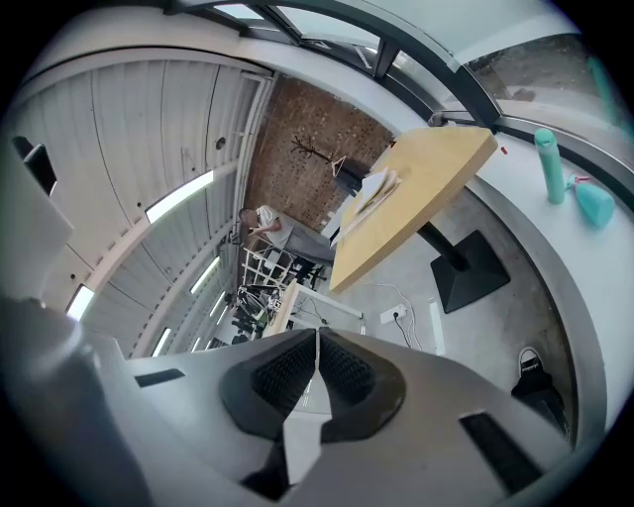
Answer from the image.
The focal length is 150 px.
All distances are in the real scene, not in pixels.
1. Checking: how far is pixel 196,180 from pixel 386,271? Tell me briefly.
2.99 m
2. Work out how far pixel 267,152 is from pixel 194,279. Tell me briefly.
About 3.75 m.
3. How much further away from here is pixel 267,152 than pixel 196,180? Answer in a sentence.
Pixel 267,152 sits 0.46 m further back.
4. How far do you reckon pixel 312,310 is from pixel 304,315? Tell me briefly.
Just about 0.32 m.
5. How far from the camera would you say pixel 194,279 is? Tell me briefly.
Looks like 3.44 m.
